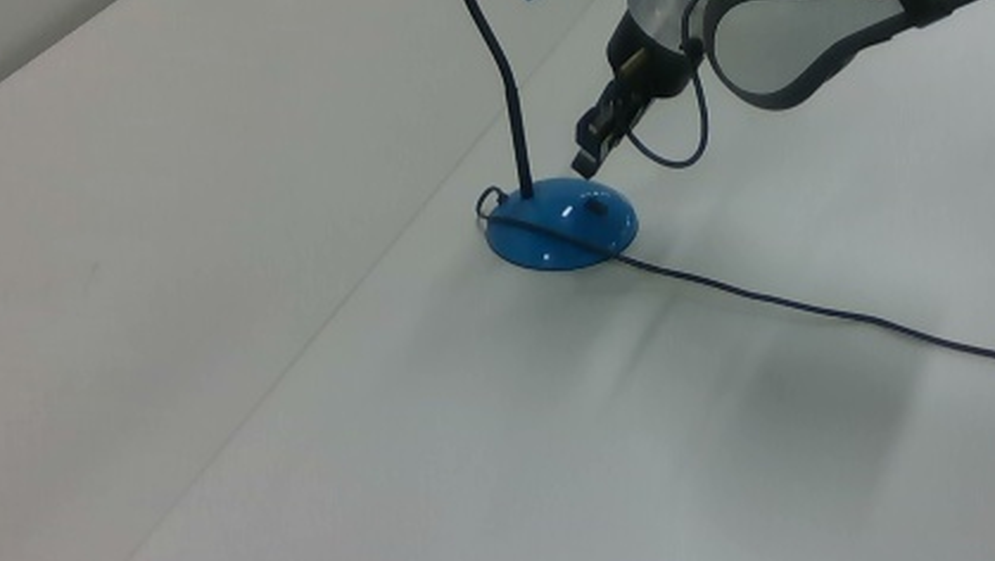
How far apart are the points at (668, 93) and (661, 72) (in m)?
0.027
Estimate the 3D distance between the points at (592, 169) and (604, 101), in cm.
10.2
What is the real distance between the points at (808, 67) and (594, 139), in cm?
25.1
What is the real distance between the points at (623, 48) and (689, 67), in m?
0.056
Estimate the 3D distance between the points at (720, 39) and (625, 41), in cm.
17.0
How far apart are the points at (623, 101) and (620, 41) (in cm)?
4.9
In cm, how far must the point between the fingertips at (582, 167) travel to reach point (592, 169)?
1.6
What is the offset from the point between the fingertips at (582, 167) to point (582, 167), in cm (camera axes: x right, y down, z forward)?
0.0, 0.2, -1.7
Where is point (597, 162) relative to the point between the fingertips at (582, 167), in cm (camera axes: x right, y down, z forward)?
1.2, -0.2, -2.0
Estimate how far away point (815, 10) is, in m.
0.968
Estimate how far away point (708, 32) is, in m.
1.023
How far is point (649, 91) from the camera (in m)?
1.177
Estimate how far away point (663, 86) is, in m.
1.174
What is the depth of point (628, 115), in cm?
121.7
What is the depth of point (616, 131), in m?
1.234
